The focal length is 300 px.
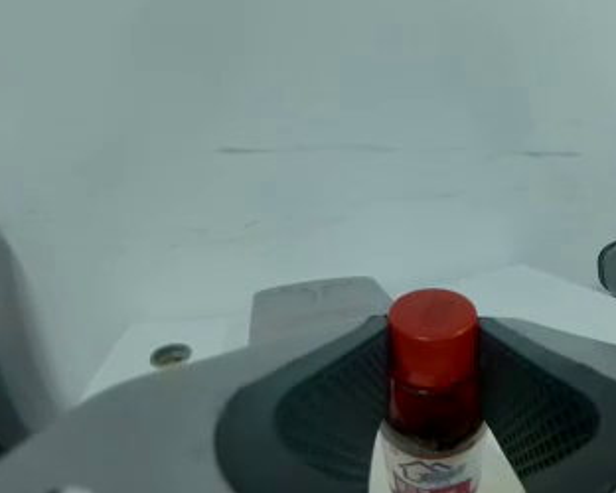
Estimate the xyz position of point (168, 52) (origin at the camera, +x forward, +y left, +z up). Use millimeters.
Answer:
(479, 271, 316)

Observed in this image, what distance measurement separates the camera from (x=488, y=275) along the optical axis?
2.091 feet

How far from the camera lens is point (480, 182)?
1.994ft

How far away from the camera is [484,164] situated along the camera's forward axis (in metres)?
0.598

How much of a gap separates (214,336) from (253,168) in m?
0.294

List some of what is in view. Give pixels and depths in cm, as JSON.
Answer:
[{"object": "grey lid", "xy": [310, 310], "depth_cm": 42.7}, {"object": "bottle", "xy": [435, 411], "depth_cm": 9.7}]

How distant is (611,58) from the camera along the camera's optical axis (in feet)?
1.779

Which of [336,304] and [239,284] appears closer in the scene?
[336,304]

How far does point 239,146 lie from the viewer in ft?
1.766

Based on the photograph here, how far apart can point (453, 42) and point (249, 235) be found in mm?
602

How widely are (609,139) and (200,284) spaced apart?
4.220 feet

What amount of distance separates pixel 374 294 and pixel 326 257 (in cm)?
17.3

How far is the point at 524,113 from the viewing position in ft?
1.878

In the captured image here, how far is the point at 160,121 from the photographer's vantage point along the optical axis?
1.680 ft

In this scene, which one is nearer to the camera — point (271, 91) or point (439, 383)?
point (439, 383)

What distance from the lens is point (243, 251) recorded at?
0.588m

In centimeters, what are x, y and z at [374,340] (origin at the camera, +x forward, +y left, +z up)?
(9.5, -1.9, -3.0)

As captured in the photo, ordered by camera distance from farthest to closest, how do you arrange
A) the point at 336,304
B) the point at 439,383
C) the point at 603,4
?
the point at 603,4, the point at 336,304, the point at 439,383
